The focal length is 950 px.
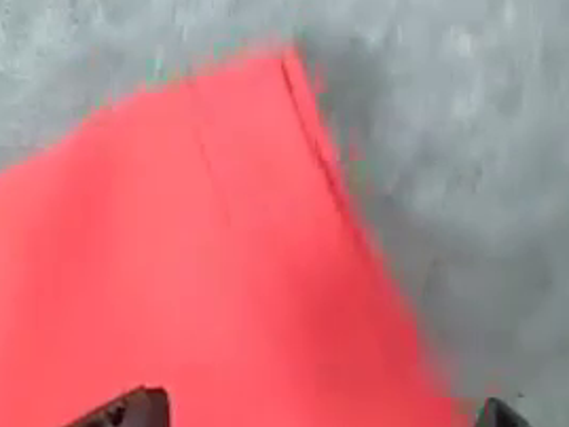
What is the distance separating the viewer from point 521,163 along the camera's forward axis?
22.3 cm

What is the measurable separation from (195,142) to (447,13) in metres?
0.065

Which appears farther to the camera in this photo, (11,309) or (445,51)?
(445,51)

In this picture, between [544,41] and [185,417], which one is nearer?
[185,417]

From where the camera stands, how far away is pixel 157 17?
209 millimetres

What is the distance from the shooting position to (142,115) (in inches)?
8.17

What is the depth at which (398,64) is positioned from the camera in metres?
0.219

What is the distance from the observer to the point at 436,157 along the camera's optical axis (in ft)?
0.720

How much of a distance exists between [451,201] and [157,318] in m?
0.072

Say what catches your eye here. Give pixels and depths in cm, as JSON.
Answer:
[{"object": "red shirt", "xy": [66, 305], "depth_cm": 19.7}]

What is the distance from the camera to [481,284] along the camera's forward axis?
22.0cm

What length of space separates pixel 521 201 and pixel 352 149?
4.1 cm

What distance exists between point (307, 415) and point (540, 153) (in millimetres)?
81

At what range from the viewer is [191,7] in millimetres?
211

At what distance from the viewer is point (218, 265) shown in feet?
0.685

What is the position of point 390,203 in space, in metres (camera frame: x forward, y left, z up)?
(0.217, -0.024, 0.002)

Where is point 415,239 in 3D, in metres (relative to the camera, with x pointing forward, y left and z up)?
(0.218, -0.030, -0.006)
